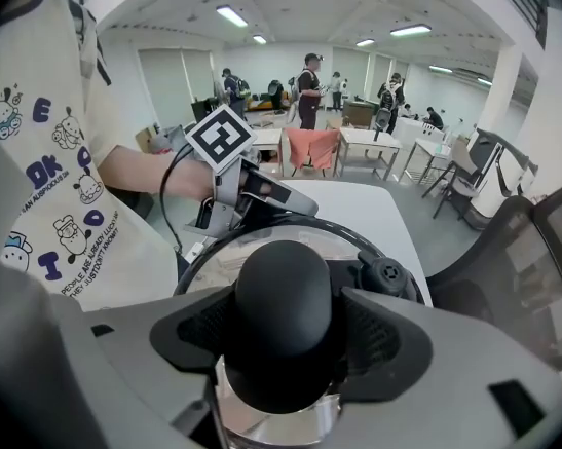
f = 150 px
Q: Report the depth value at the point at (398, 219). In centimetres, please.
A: Roughly 43.8 cm.
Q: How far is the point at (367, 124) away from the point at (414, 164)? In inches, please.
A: Roughly 89.4 in.
